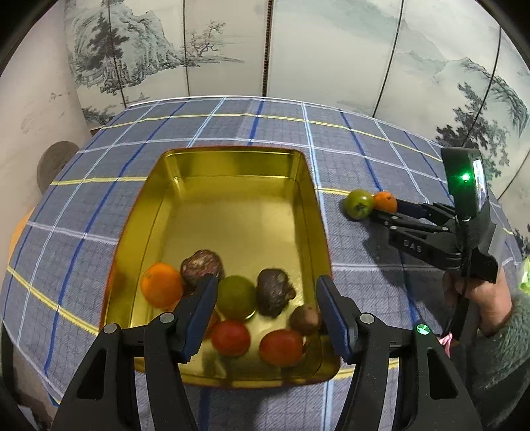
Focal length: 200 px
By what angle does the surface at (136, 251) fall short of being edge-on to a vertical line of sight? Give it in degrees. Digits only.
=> 0
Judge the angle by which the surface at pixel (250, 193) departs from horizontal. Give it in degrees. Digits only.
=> 1
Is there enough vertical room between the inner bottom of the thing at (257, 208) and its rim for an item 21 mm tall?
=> yes
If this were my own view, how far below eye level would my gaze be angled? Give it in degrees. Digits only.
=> 52
